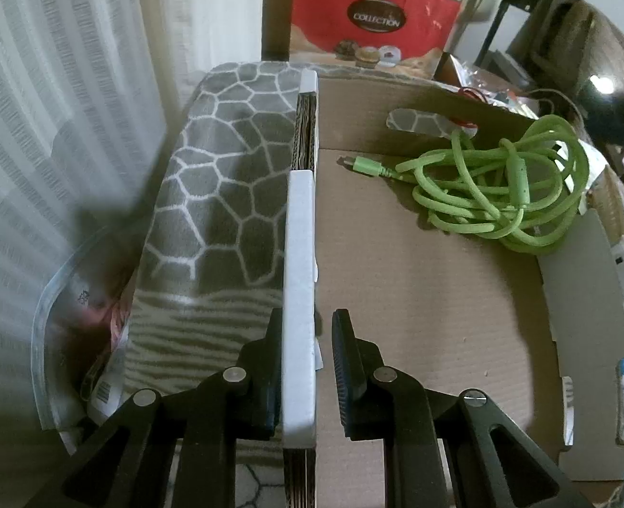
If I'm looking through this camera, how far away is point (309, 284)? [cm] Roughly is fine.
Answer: approximately 8 centimeters
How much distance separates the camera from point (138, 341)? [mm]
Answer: approximately 129 millimeters
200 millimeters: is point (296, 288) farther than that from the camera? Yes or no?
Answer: no
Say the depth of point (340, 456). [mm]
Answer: approximately 116 millimeters
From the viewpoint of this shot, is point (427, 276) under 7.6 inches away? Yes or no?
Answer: yes
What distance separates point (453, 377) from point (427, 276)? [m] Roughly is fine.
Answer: approximately 0.06 meters
